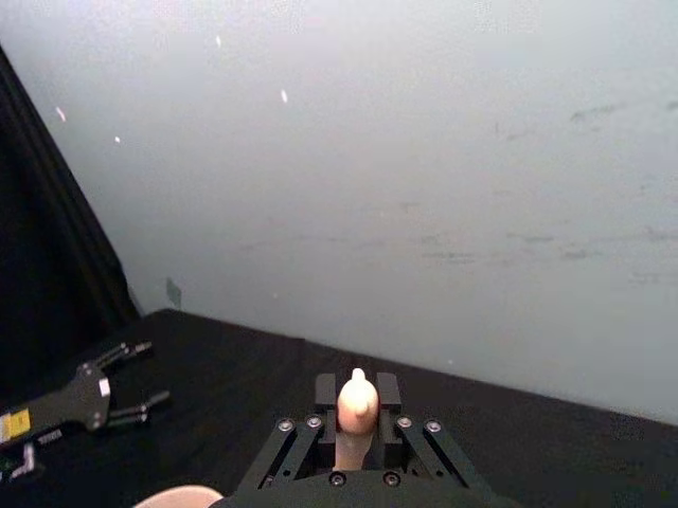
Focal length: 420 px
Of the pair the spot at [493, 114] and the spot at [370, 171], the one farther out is the spot at [370, 171].
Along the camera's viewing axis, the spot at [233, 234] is 66cm out.
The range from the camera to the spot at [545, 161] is 35cm.
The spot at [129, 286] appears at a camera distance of 103cm.
